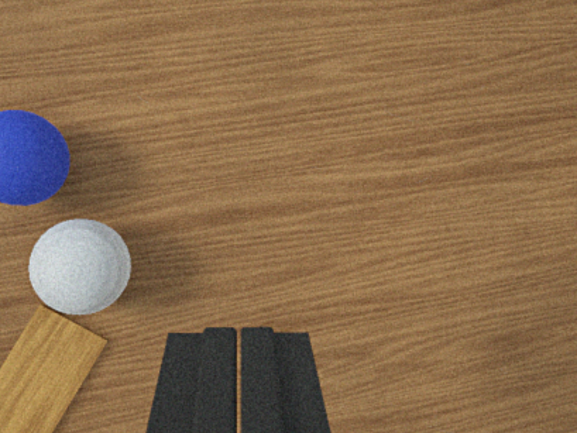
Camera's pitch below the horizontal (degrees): 77 deg
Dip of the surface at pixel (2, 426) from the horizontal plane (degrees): 0 deg
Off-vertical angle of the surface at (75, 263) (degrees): 79 deg
